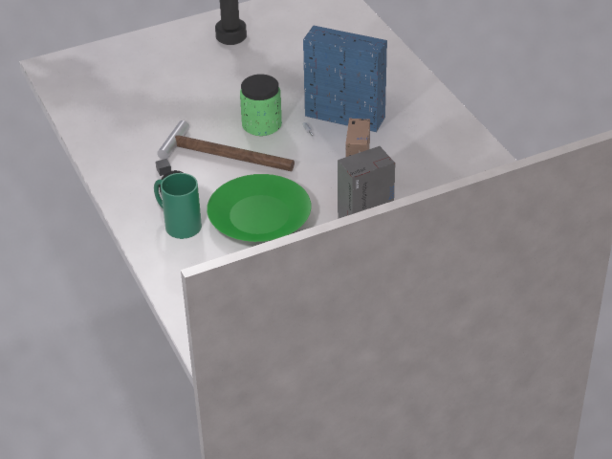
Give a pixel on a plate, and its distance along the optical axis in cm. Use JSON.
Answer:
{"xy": [258, 207], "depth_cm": 270.6}

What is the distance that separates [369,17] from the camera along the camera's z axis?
3239mm

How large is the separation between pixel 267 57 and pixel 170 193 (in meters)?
0.60

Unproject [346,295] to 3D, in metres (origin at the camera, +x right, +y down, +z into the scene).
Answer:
(0.071, 0.115, 2.332)

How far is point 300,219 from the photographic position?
2656 millimetres

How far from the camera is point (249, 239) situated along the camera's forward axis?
2608 mm

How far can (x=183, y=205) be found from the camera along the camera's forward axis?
101.92 inches

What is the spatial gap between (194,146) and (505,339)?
77.5cm

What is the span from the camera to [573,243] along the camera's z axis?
252.6 cm

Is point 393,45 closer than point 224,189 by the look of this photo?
No

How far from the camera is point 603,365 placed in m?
3.26

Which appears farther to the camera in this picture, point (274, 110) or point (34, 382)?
point (34, 382)

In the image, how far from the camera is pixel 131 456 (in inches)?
121.25

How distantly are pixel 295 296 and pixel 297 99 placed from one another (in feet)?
2.69

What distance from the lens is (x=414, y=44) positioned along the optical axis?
14.226 feet

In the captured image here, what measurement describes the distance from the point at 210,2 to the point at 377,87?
6.116ft

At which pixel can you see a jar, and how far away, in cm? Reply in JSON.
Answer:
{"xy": [260, 105], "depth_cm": 283.1}

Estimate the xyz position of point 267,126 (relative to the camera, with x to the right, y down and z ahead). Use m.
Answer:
(-0.083, -0.222, 2.871)

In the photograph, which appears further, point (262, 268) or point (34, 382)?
point (34, 382)
